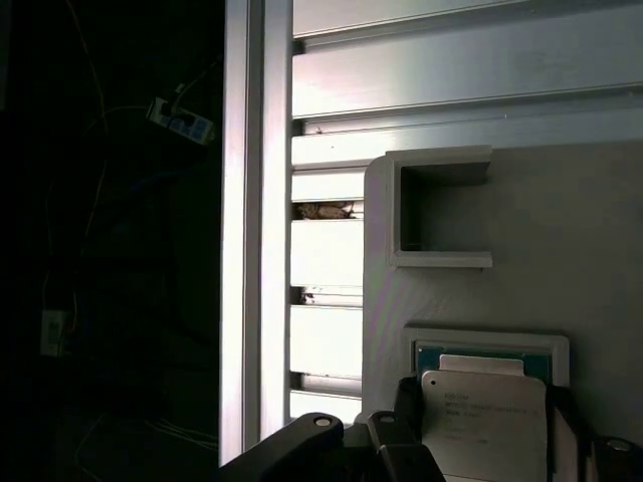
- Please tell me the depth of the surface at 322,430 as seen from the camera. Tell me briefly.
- 121 mm from the camera.
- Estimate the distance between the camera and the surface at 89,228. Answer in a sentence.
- The depth is 1199 mm.
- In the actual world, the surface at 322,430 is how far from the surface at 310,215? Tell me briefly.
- Approximately 85 mm.
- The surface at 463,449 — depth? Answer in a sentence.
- That's 150 mm.
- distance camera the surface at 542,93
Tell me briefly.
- 140 mm.
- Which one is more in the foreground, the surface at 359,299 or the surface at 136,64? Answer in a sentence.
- It looks like the surface at 359,299 is nearer.
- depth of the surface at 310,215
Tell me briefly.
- Close to 169 mm.
